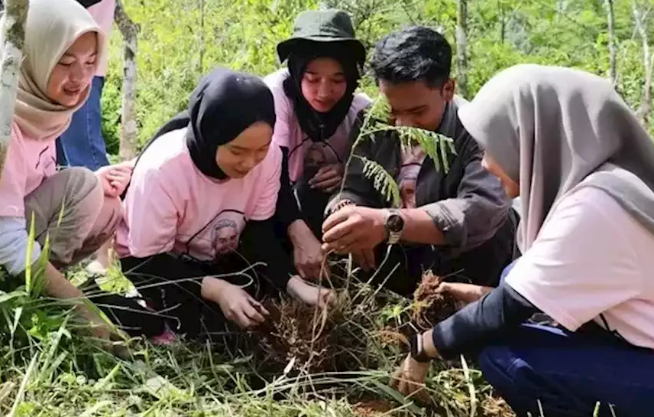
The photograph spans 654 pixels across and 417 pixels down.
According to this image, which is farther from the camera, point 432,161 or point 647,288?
point 432,161

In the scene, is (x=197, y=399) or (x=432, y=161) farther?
(x=432, y=161)

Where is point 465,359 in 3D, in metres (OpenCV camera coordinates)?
(0.40, 0.44, 2.31)

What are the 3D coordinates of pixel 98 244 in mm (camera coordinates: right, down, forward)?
(-790, 124, 2700)

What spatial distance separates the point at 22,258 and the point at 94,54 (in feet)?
2.17

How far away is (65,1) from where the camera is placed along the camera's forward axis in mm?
2217

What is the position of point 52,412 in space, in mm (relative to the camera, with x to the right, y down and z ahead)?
(-613, 453, 1759)

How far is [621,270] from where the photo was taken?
1716 mm

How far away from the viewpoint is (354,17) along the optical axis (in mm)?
5562

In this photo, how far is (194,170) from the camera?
239 cm

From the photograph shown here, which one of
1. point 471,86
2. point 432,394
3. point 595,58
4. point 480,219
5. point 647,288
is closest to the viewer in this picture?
point 647,288

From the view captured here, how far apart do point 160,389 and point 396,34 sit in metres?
1.38

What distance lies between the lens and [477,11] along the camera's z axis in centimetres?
781

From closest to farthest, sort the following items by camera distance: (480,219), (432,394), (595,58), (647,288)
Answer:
1. (647,288)
2. (432,394)
3. (480,219)
4. (595,58)

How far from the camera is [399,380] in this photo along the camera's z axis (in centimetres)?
207

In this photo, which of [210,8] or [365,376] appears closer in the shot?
[365,376]

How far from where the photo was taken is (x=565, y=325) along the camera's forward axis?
1770 mm

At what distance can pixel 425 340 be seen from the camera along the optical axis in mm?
1960

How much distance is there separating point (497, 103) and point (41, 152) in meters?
1.43

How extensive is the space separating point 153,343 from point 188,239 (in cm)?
36

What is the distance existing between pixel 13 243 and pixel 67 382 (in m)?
0.44

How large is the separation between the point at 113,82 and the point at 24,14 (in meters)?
9.49

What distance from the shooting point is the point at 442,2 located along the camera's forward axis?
18.9 feet
